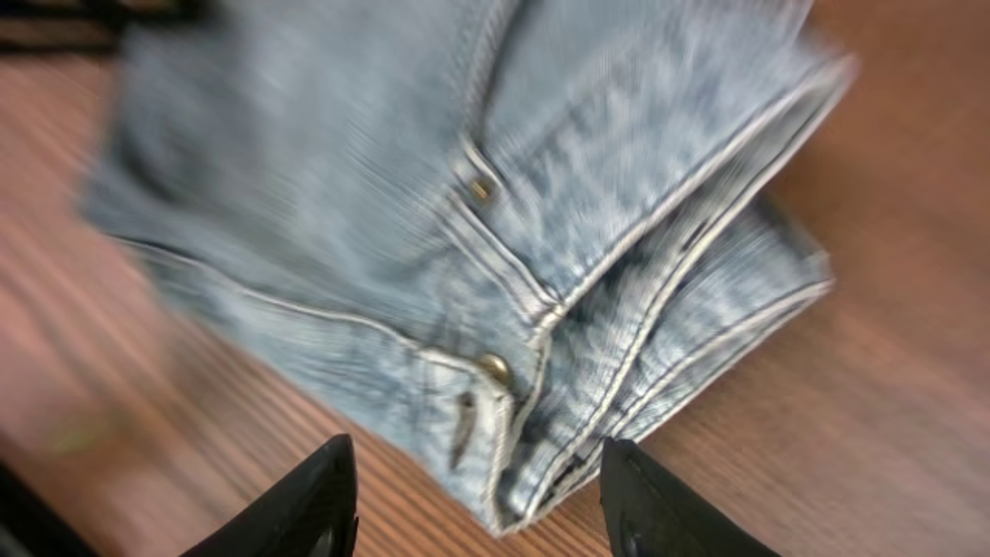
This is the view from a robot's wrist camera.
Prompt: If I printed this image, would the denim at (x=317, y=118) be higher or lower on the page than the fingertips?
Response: Higher.

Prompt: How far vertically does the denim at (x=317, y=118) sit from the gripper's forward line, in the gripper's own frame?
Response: Up: 0.041 meters.

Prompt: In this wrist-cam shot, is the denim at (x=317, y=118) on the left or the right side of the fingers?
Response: Left.

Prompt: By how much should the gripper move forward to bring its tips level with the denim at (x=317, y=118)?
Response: 0.173 meters.

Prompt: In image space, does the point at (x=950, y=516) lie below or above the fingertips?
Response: Below.

